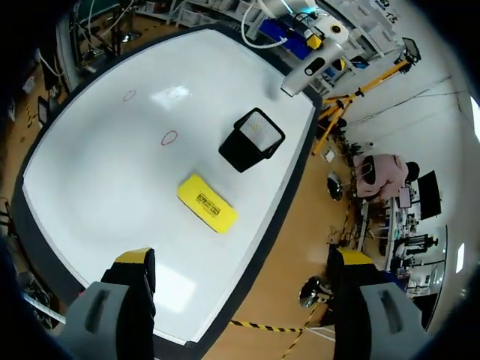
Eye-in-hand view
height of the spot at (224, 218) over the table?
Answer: It's 27 mm up.
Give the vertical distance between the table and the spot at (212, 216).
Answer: Its height is 26 mm.
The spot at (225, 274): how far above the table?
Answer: Its height is 0 mm.
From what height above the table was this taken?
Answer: The camera is at 288 mm.
